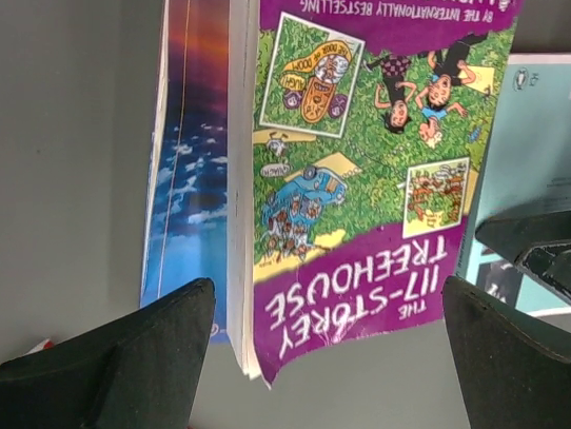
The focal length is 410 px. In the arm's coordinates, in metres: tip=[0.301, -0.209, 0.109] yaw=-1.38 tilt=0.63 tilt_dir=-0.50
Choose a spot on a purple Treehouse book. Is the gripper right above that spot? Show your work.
Purple Treehouse book: at (362, 192)
Where the gripper would land: (294, 252)
Offset right in the picture ≈ 0.034 m
Offset up in the picture ≈ 0.022 m
Picture right, in the arm's axes = (cos(yaw), sin(yaw)) = (cos(-1.38), sin(-1.38)) = (0.190, -0.982)
Picture up, in the arm's axes = (-sin(yaw), cos(yaw)) = (0.982, 0.190)
Move = offset right · picture right + offset up · picture up = 0.034 · (0.190, -0.982) + 0.022 · (0.982, 0.190) = (0.028, -0.029) m
Target = tip + move = (0.301, -0.209) + (0.028, -0.029) = (0.329, -0.238) m
Length of the move = √(0.028² + (-0.029)²) = 0.040 m
Lined up (within 0.02 m)? 0.040 ≥ 0.02, so no
